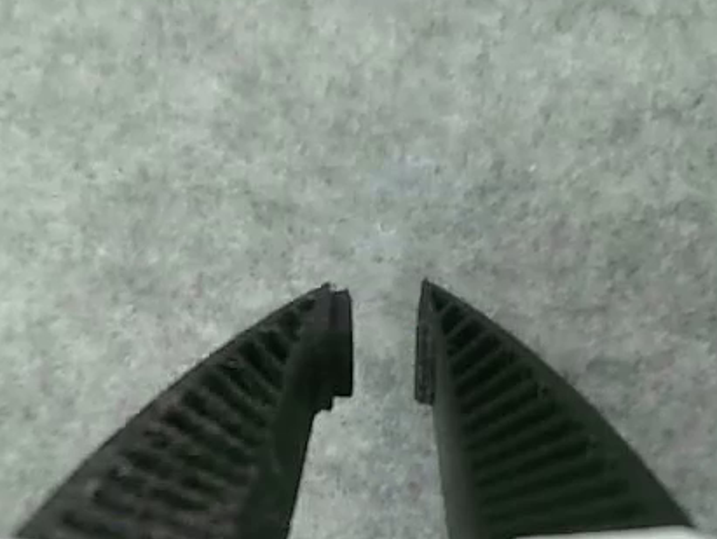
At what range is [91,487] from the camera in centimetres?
8.9

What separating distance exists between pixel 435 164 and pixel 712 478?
7.1 cm

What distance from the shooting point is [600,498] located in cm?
8.7

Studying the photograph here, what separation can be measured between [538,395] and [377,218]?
46mm

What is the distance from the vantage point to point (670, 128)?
0.422ft

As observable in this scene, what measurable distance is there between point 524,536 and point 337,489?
0.066 m

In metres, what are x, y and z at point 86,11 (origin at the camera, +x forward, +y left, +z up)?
(0.139, 0.048, 0.045)

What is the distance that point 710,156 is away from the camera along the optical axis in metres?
0.128

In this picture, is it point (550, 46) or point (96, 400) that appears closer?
point (550, 46)

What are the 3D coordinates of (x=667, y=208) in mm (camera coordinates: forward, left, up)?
(130, -52, 10)

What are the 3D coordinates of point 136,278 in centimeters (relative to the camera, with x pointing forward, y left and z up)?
(14.5, 4.0, -0.1)

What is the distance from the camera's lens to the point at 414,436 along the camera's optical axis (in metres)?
0.142

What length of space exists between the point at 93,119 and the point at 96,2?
2.0cm

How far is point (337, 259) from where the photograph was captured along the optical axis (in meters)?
0.140

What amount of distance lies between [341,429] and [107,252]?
0.173 feet

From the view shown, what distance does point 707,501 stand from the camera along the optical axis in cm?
13.7

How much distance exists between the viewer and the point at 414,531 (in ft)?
0.475

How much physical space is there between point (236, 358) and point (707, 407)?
80mm

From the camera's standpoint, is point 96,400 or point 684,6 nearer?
point 684,6

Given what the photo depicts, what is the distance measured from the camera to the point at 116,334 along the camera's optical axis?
14.7 centimetres
